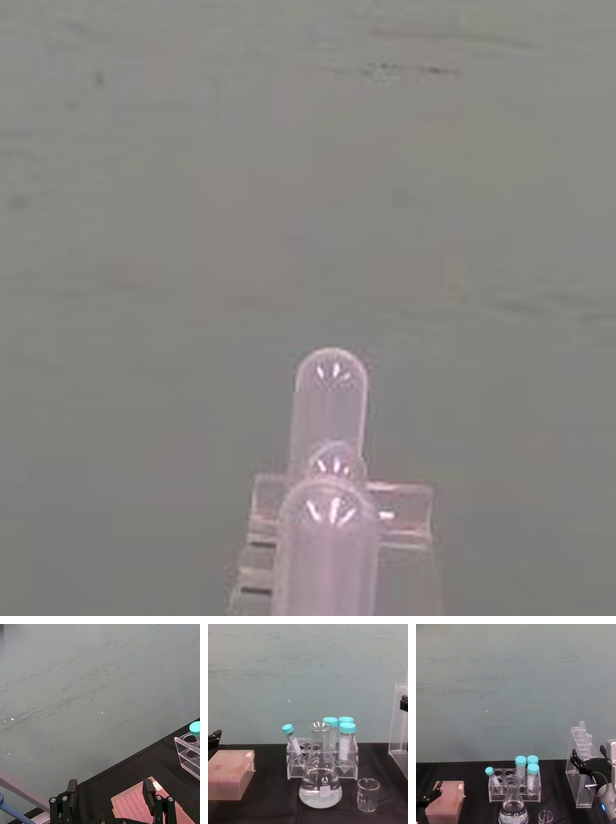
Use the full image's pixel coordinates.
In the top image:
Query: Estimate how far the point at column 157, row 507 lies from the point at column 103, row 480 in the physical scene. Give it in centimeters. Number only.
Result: 3.7
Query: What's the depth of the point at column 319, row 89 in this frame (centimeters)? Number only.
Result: 58.2
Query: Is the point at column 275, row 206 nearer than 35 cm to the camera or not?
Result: No.
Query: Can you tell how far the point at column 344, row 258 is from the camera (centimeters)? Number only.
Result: 60.7
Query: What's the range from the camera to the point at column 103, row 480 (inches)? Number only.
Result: 25.6
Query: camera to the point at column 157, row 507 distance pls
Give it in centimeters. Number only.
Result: 65.5
